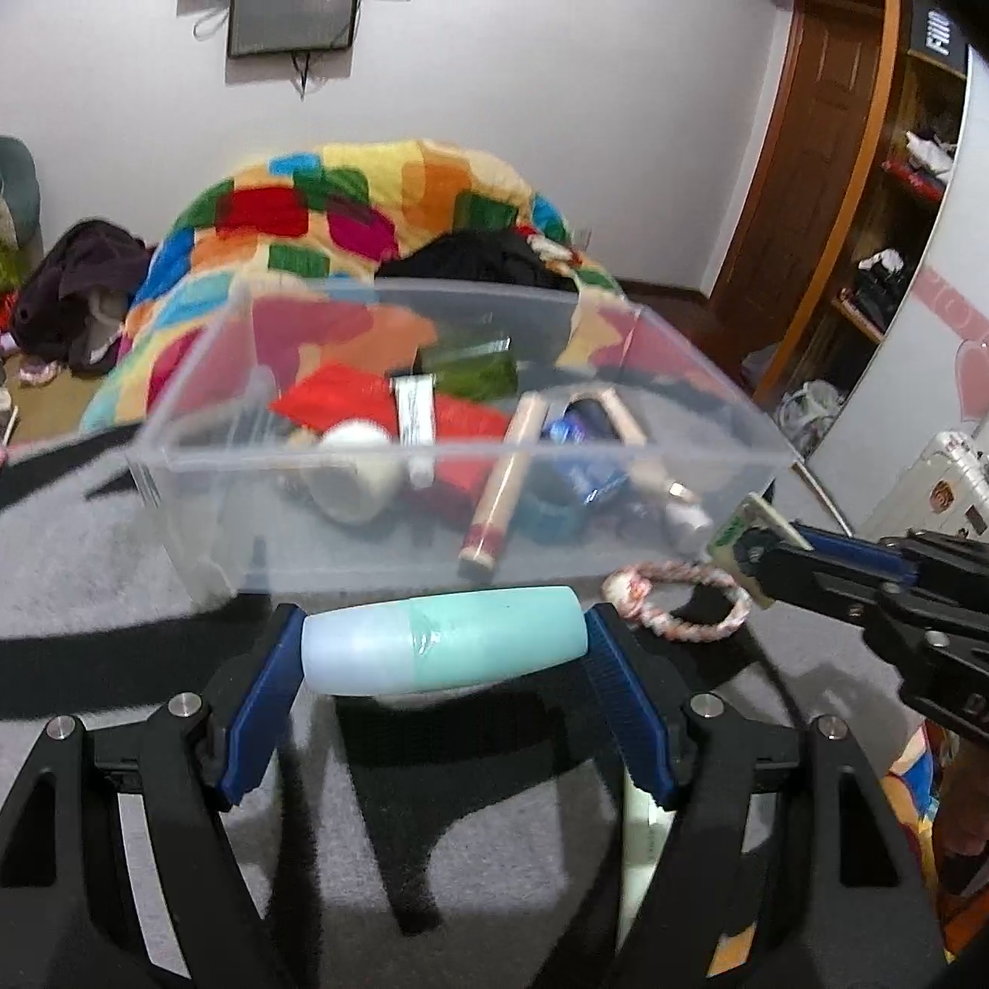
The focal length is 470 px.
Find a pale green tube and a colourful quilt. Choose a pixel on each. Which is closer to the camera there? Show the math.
Pale green tube: pixel (475, 637), depth ≈ 10.3 cm
Colourful quilt: pixel (335, 211), depth ≈ 68.0 cm
Comparison: 10.3 < 68.0
Closer to the camera: pale green tube
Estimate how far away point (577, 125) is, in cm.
136.8
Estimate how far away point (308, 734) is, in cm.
13.6
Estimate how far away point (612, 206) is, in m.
1.701
